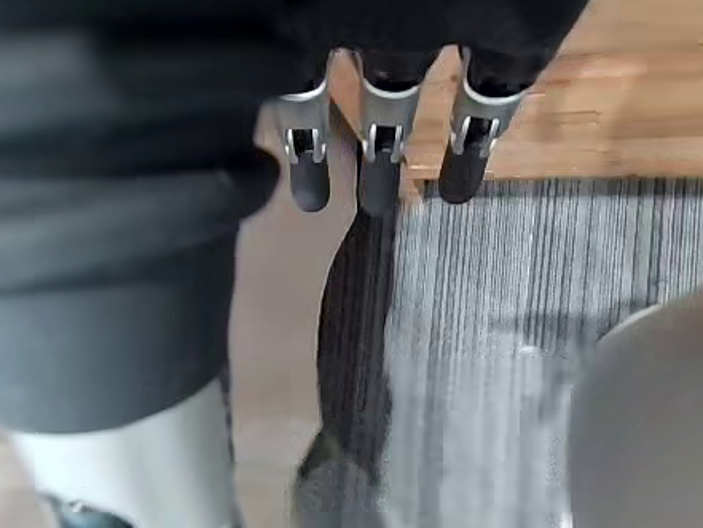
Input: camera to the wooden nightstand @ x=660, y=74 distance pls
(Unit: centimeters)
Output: 36.6
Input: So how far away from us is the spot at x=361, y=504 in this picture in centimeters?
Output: 62.2
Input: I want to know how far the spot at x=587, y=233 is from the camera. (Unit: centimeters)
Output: 59.6
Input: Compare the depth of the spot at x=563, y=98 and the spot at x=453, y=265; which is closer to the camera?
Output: spot at x=563, y=98
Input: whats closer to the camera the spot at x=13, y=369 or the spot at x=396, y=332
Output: spot at x=13, y=369
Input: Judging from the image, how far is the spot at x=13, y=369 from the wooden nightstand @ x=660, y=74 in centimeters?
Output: 43.1
